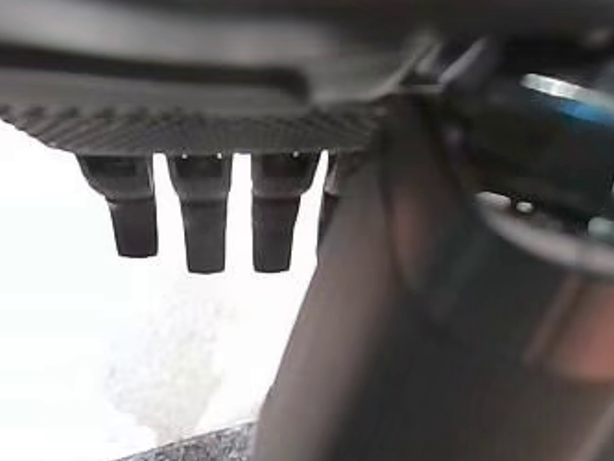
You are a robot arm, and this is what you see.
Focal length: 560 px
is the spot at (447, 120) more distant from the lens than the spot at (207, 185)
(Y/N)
N
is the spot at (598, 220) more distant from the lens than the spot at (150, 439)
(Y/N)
N
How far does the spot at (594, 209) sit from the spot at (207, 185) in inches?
Around 3.9 in, point to point.
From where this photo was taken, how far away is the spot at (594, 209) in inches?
Roughly 2.8 in.
